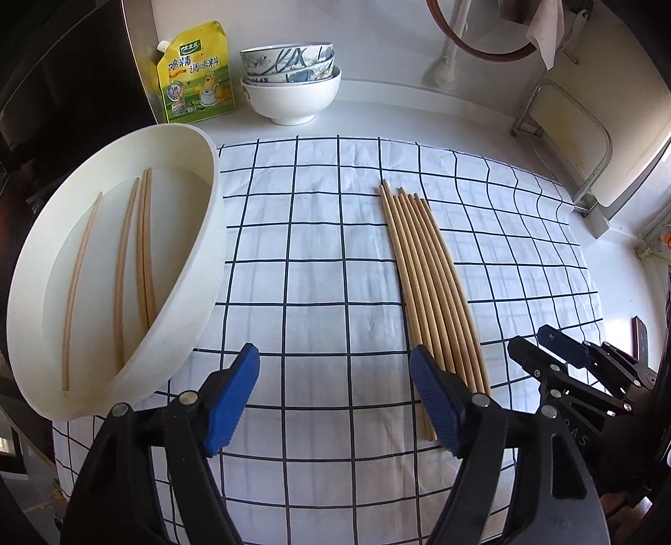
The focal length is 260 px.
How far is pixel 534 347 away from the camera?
0.133 meters

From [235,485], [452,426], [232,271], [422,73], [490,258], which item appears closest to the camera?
[452,426]

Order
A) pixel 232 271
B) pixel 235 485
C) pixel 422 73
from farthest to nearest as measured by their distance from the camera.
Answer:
pixel 422 73
pixel 232 271
pixel 235 485

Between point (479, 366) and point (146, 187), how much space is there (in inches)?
14.46

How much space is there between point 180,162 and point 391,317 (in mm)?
261

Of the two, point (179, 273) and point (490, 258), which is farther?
point (490, 258)

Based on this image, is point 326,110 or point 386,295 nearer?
point 386,295

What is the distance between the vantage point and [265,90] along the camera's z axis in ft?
0.760

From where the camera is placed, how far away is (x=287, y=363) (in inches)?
6.89

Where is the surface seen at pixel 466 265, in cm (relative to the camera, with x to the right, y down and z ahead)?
(12.5, -1.5, 22.2)

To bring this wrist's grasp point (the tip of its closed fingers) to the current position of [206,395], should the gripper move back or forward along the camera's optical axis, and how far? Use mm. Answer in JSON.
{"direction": "back", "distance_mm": 55}

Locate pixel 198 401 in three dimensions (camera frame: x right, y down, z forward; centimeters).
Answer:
(-4.6, 4.0, 7.0)

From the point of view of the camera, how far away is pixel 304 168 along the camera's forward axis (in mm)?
257

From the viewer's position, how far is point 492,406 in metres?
0.067

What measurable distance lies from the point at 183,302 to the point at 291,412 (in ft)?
0.336

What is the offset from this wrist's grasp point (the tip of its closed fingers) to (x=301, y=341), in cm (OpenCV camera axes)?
(-2.4, 0.9, 5.2)

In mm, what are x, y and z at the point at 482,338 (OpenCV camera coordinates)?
(127, 50, 191)

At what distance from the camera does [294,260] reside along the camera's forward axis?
212mm

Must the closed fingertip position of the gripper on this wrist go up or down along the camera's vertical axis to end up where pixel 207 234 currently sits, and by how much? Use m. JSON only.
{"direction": "up", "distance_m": 0.061}

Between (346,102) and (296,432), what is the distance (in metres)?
0.453

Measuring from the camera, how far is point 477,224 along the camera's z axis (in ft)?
0.810

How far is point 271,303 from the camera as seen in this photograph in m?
0.194

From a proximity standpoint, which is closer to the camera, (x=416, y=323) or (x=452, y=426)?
(x=452, y=426)

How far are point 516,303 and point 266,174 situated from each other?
29.1cm

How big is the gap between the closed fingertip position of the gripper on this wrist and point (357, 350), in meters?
0.056

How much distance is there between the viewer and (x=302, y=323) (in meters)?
0.189

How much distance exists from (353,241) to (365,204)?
48 mm
